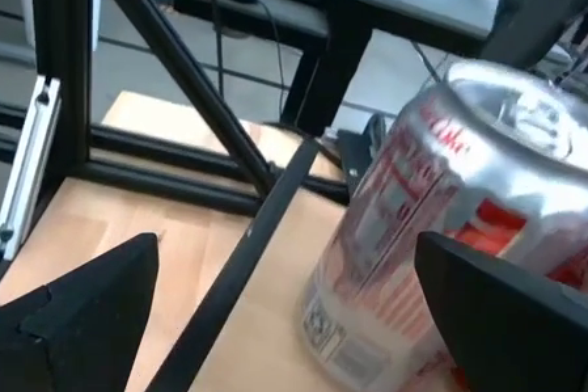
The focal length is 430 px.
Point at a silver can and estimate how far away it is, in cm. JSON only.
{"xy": [504, 169], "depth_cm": 10.9}
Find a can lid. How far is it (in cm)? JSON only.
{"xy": [553, 125], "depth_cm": 11.5}
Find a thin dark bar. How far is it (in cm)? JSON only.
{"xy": [172, 380], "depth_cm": 12.5}
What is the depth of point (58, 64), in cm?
34.7
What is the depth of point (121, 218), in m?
0.401
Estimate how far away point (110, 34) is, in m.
2.414
